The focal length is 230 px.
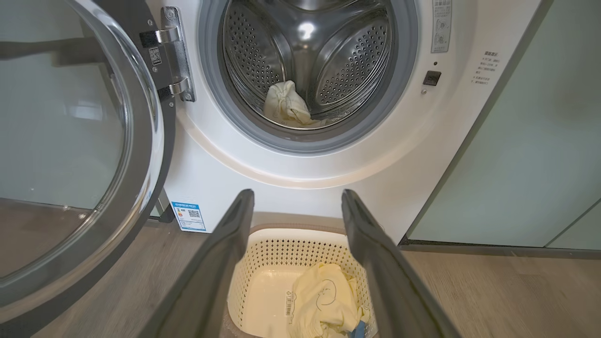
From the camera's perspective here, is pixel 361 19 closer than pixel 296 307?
Yes

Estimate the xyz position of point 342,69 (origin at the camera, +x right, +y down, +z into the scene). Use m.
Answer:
(0.081, -0.178, 0.425)

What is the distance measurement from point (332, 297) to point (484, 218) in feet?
1.359

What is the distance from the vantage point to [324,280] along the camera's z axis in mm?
531

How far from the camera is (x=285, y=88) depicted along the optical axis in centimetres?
45.7

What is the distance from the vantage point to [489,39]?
30.1 cm

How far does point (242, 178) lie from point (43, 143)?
1.015ft

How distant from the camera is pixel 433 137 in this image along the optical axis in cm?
40.6

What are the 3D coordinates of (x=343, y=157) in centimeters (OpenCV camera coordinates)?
(9.0, -1.3, 46.9)

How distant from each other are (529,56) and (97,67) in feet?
1.820

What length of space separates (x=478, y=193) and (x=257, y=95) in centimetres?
51.8

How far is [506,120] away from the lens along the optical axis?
0.378 m

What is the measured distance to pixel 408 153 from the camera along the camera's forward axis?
429mm

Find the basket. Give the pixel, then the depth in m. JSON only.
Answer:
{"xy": [281, 248], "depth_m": 0.565}

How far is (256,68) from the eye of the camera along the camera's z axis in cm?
44.2

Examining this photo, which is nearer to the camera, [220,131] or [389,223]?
[220,131]

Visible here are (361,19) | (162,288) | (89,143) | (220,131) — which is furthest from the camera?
(162,288)

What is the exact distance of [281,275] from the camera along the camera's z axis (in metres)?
0.584
